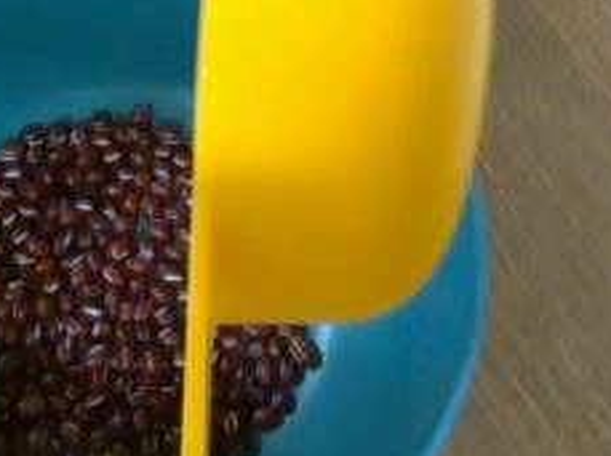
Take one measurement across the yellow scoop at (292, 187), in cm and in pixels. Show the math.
Real size ~ 3.1 cm
Edges: (196, 180), (462, 201)
Size in pixels = sqrt((462 - 196)**2 + (201 - 180)**2) = 267 px
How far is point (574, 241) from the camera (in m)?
0.31
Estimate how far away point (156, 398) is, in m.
0.24
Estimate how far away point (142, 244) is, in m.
0.25
